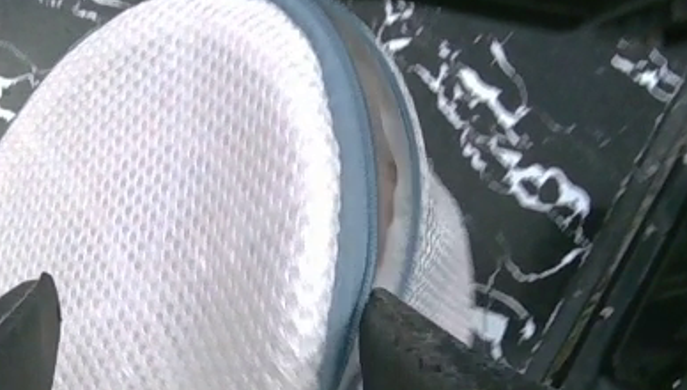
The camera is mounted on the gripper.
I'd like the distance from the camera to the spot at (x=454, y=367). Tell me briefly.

Around 10.1 centimeters.

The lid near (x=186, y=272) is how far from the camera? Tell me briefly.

15.7 centimeters or so.

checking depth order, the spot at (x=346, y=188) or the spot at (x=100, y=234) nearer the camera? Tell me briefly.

The spot at (x=346, y=188), by the look of it.

